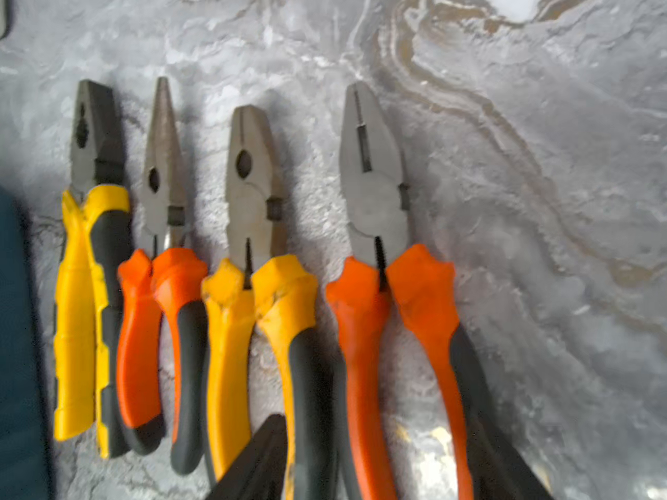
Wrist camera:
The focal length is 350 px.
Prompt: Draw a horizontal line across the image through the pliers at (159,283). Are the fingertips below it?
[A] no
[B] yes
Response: B

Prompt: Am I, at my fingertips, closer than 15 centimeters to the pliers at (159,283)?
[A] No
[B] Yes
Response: B

